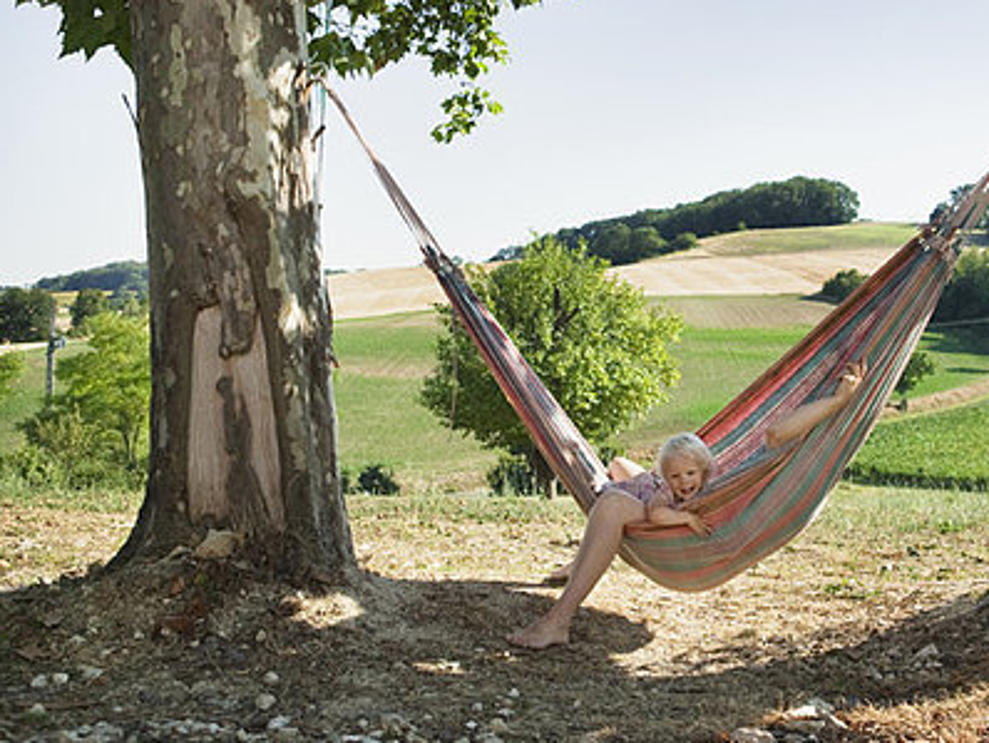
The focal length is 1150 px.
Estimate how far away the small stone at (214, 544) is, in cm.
303.7
